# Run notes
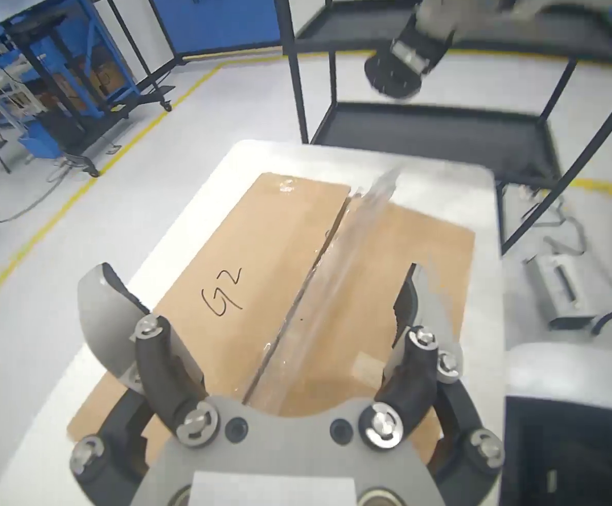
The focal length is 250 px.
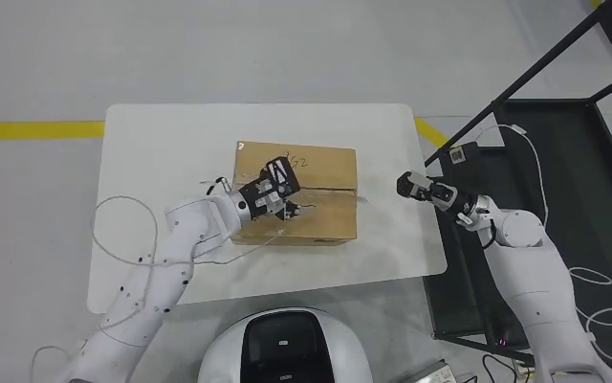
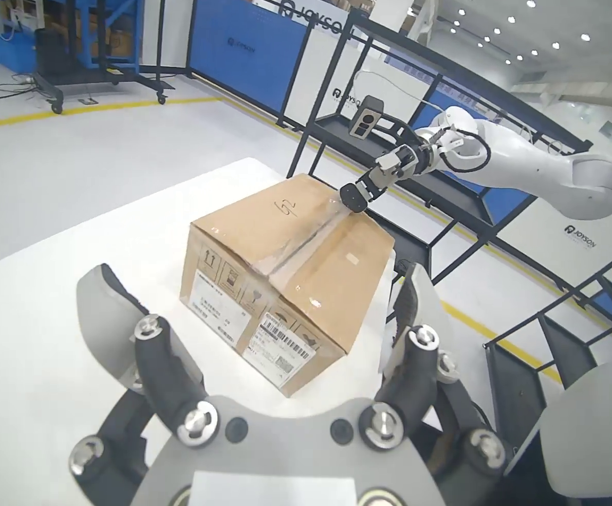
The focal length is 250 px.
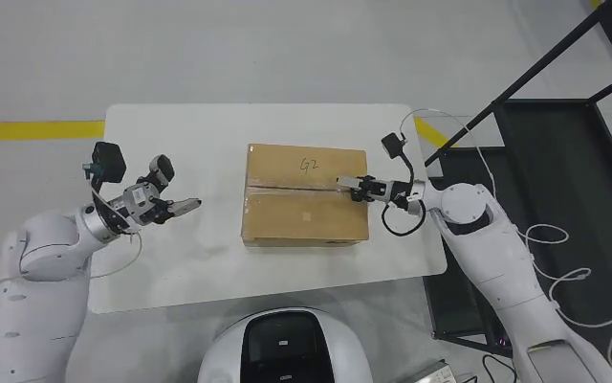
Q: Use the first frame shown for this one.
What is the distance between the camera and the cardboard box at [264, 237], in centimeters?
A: 23.9
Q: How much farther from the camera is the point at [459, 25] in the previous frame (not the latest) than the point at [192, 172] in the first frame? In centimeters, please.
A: 246.6
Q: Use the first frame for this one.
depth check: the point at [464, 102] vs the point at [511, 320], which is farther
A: point at [464, 102]
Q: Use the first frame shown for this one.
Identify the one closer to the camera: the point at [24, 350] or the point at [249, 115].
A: point at [24, 350]
